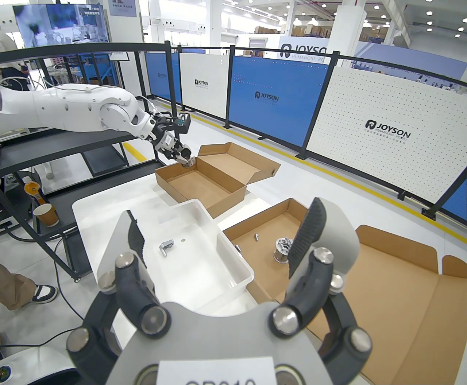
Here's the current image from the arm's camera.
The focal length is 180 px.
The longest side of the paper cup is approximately 10.9cm.
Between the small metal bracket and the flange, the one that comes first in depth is the small metal bracket.
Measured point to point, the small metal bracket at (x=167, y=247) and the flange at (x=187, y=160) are 30.4cm apart.
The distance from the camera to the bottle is 71.9cm.
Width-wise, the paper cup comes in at 7.8cm.
